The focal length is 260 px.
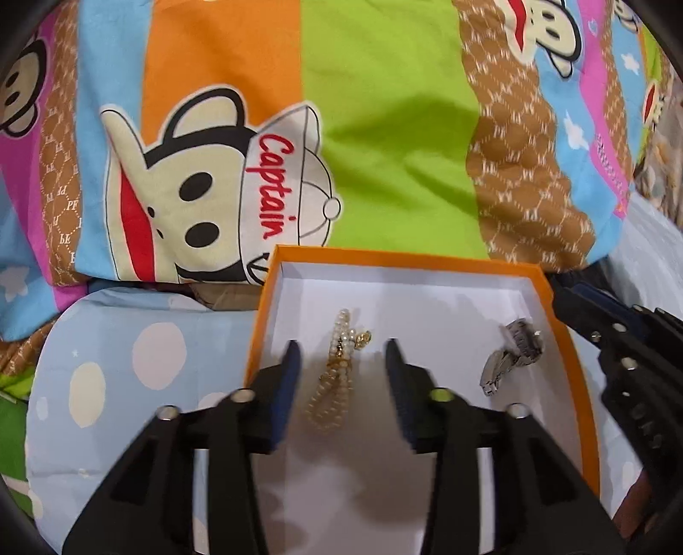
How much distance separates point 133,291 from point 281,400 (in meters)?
0.212

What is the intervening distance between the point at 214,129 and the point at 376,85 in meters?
0.127

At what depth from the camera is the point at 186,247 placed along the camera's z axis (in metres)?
0.174

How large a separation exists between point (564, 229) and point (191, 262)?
1.113 feet

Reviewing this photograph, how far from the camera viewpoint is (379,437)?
121 millimetres

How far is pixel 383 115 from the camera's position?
6.84 inches

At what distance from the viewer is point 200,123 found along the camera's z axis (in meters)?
0.152

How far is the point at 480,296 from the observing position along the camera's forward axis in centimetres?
18.1

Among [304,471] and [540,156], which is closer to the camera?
[304,471]

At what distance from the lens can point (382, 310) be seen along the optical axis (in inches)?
6.72

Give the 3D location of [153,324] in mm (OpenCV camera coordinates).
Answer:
(-134, 34, 152)

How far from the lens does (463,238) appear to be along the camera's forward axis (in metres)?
0.225

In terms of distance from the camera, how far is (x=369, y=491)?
0.101 metres

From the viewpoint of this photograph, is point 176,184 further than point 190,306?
No

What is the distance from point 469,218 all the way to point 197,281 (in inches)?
9.84

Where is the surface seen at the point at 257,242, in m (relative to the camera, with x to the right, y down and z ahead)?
(-0.065, -0.027, 0.197)

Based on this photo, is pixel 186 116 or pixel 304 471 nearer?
pixel 304 471

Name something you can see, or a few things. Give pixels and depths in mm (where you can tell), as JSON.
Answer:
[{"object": "orange box", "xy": [572, 354]}, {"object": "soft bed", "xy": [128, 384], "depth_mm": 122}, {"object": "bright striped blanket", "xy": [384, 128], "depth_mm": 182}]
